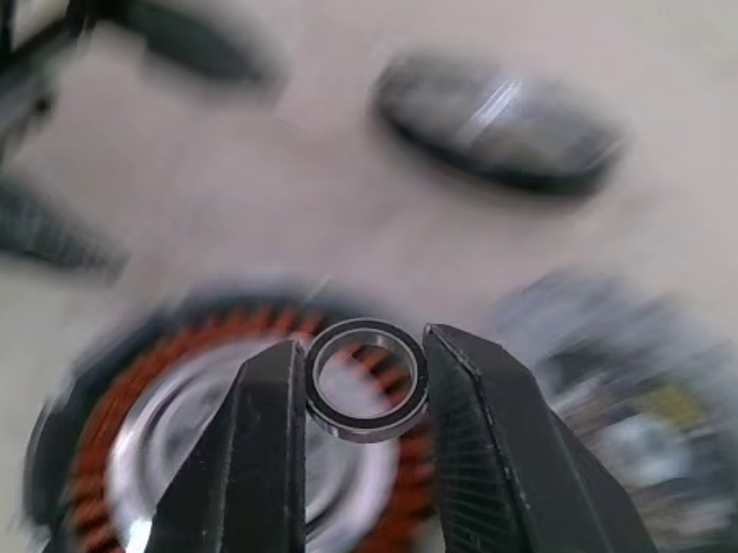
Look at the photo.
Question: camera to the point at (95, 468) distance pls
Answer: 135 millimetres.

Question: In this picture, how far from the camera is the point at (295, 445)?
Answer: 70 millimetres.

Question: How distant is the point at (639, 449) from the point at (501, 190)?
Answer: 101 millimetres.

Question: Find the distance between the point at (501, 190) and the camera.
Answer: 229 millimetres.

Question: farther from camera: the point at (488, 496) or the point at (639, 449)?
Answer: The point at (639, 449).

